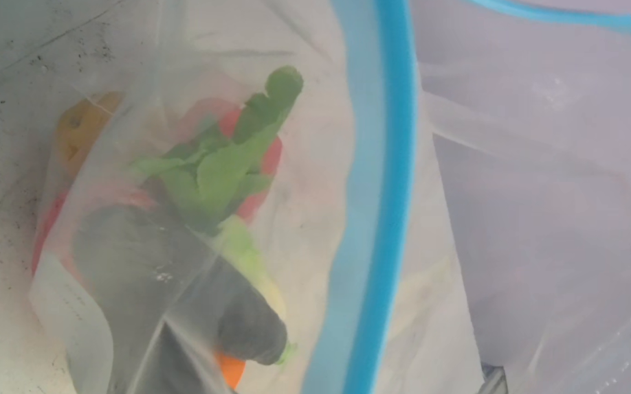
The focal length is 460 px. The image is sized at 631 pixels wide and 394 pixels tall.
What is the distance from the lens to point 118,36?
335 mm

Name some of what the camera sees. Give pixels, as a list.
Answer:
- zip-top bag (529, 130)
- zipper (376, 95)

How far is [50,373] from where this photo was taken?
265 mm

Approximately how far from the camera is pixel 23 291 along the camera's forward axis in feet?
0.86

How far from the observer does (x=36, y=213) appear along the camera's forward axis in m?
0.27
